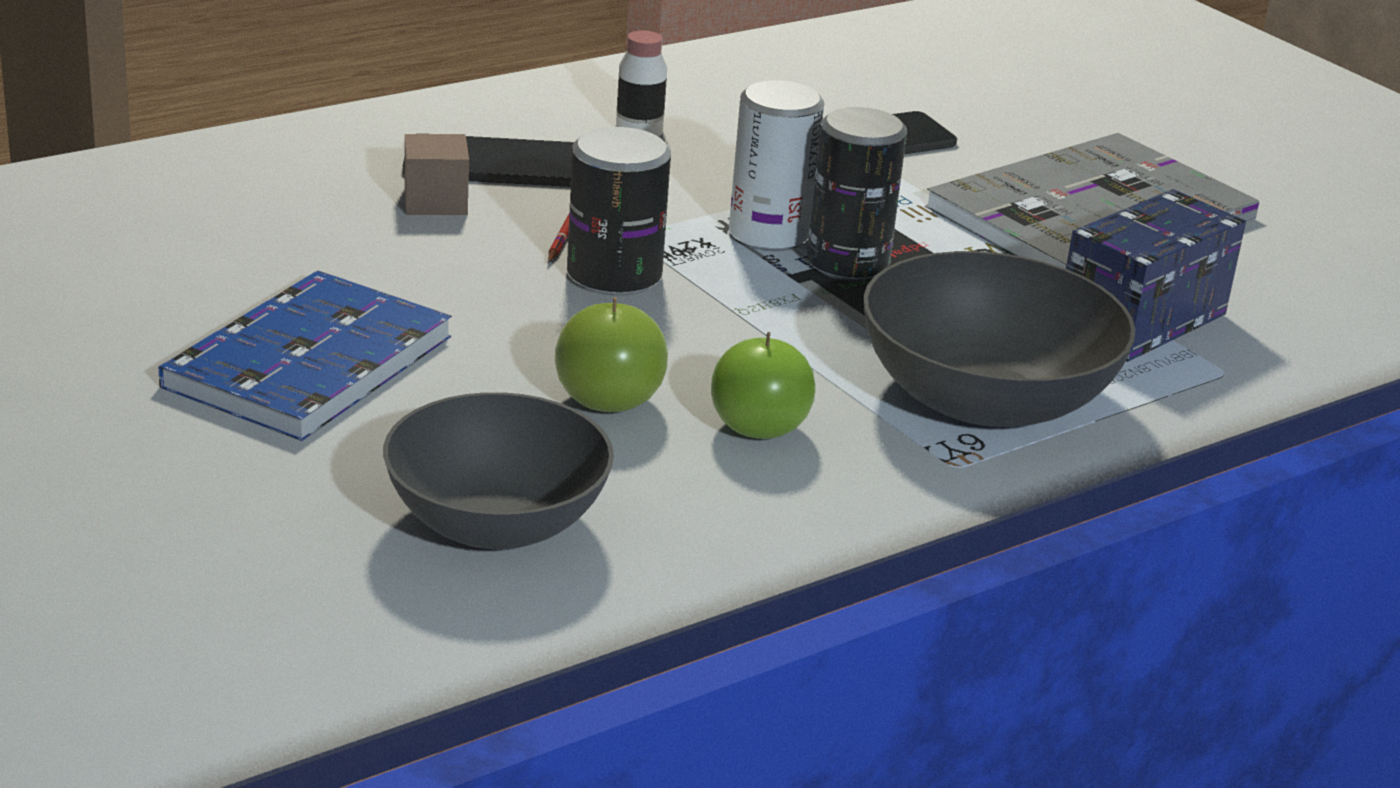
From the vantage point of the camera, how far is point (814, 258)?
171.6cm

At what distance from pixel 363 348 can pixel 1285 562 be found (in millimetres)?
683

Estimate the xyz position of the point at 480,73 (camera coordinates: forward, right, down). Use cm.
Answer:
(430.0, -43.1, -62.9)

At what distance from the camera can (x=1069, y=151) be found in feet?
6.301

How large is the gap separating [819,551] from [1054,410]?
0.212 metres

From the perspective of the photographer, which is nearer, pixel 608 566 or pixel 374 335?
pixel 608 566

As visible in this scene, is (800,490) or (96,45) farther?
(96,45)

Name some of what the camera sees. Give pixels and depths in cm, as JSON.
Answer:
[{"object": "bowl", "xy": [996, 335], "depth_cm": 162.0}, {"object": "block", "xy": [436, 174], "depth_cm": 174.3}]

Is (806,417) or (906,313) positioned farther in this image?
(906,313)

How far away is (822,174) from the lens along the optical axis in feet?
5.517

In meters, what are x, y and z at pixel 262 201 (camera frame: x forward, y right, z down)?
(1.760, -0.351, -0.155)

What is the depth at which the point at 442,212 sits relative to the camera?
5.778 ft

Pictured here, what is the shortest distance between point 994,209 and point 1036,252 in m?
0.070

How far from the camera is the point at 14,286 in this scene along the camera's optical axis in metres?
1.609

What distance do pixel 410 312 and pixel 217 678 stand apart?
1.365ft

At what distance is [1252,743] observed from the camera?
3.909 feet

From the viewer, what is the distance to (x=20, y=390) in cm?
148.4

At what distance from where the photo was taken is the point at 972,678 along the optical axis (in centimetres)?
101.2
